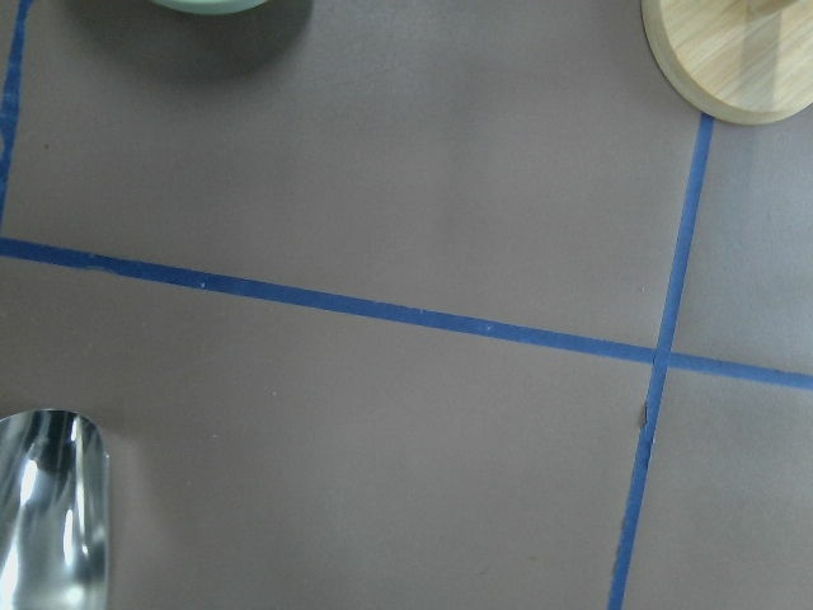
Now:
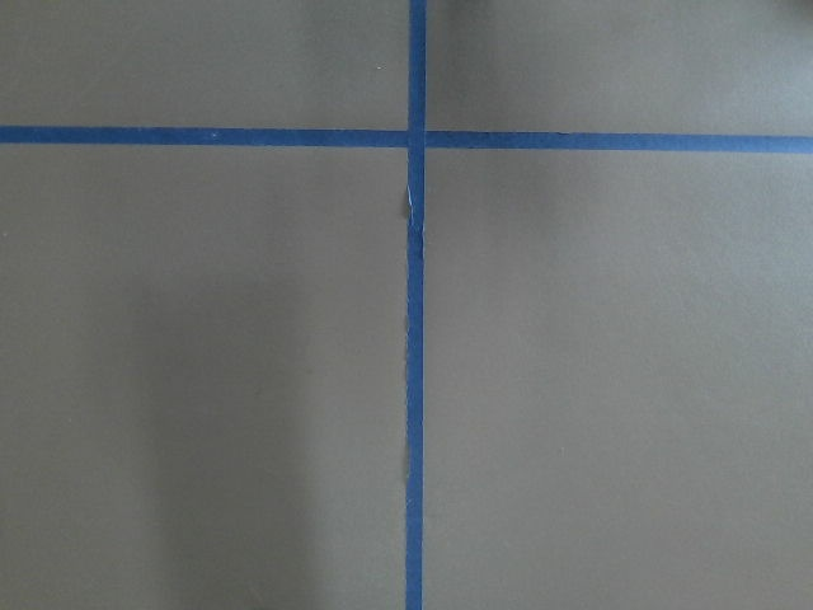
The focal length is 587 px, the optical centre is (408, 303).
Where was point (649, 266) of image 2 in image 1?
out of view
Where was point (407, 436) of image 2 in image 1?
out of view
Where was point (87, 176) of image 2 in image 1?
[363, 347]
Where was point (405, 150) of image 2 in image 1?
[650, 367]
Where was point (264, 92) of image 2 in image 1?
[539, 294]
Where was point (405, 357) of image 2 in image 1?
[616, 553]
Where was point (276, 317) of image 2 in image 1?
[511, 503]
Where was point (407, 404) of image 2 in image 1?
[609, 595]
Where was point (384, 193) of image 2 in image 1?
[625, 403]
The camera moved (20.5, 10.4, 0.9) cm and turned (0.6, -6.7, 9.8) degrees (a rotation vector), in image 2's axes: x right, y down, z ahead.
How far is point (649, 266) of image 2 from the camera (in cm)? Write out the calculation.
Same point in image 1: out of view, so can't triangulate
Depth ≈ 35.6 cm
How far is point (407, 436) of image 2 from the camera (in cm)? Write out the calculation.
Same point in image 1: out of view, so can't triangulate
Depth ≈ 35.1 cm
